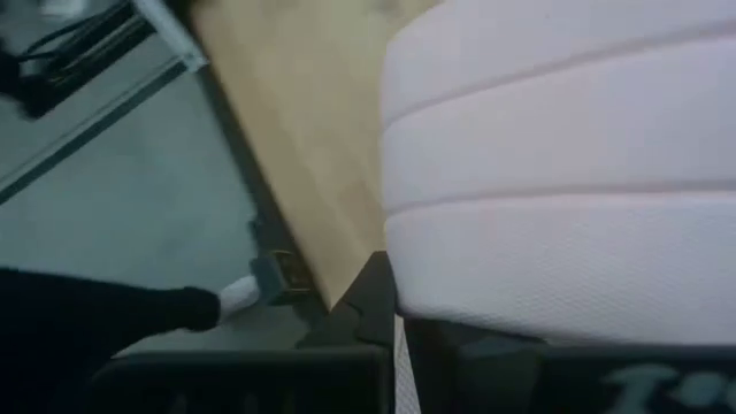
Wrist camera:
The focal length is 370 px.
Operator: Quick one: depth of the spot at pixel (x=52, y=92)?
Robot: 20.6in.
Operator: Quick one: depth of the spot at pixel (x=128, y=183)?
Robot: 62.1in.
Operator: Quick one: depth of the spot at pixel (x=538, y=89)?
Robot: 2.6in.
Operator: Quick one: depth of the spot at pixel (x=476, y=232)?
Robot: 2.6in.
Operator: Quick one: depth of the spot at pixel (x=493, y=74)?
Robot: 2.8in.
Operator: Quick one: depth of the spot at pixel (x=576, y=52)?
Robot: 2.5in.
